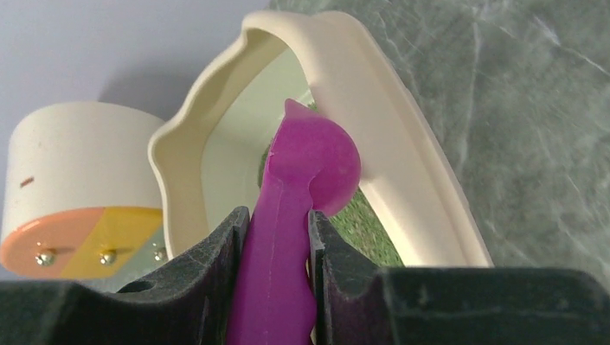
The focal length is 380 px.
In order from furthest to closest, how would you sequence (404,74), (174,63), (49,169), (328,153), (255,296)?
(174,63), (49,169), (404,74), (328,153), (255,296)

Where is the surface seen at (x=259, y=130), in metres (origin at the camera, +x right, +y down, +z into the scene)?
(-0.059, -0.053, 0.482)

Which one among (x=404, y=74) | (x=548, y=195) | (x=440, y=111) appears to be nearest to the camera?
(x=548, y=195)

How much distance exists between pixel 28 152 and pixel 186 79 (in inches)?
10.08

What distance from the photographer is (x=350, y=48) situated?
0.29 m

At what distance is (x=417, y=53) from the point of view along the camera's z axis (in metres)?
0.37

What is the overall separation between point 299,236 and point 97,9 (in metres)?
0.49

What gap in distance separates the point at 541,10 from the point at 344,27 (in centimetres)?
15.3

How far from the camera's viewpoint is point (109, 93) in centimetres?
58.8

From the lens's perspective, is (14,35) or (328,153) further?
(14,35)

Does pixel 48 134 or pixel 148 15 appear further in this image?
pixel 148 15

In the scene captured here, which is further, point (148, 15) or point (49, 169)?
point (148, 15)

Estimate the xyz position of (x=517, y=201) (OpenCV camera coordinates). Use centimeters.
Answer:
(16.4, 2.3, 29.2)

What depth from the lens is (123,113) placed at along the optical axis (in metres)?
0.51

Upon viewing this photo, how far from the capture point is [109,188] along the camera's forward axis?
1.441ft

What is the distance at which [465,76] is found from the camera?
0.33 metres

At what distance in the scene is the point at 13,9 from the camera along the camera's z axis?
434 millimetres

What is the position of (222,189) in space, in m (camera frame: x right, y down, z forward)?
(-0.105, 0.022, 0.475)

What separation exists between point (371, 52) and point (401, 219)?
0.468ft

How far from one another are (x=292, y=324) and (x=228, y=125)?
383mm

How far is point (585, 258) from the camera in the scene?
0.26 metres

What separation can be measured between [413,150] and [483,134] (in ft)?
0.31

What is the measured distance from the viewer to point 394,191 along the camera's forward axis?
0.23 metres
